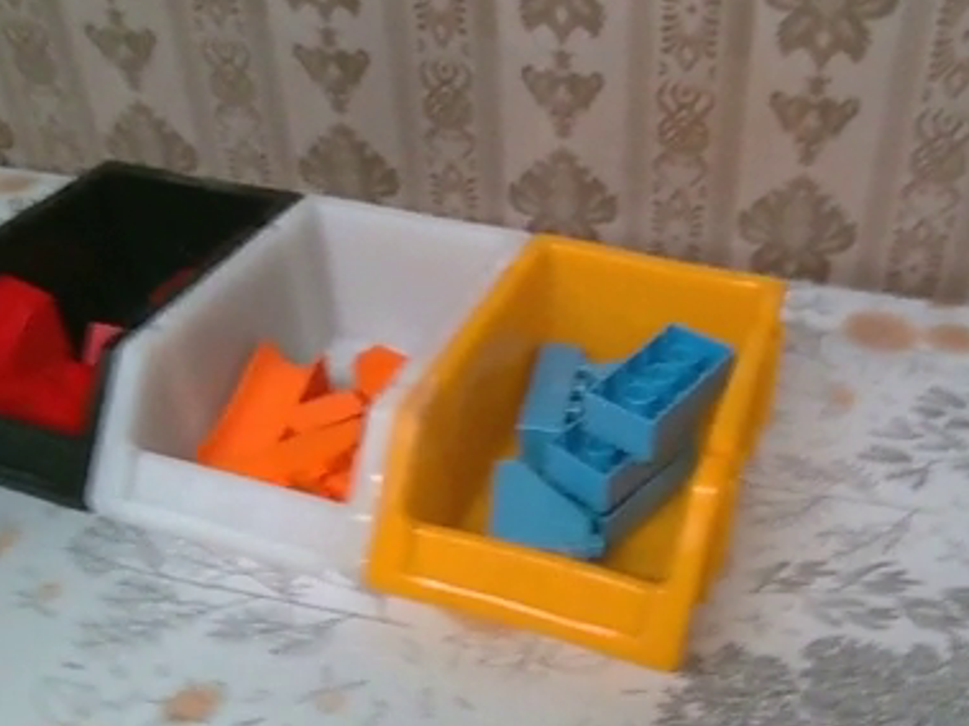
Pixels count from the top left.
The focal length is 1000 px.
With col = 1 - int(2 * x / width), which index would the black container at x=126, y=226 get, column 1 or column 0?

column 1

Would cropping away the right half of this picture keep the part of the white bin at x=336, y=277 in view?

yes

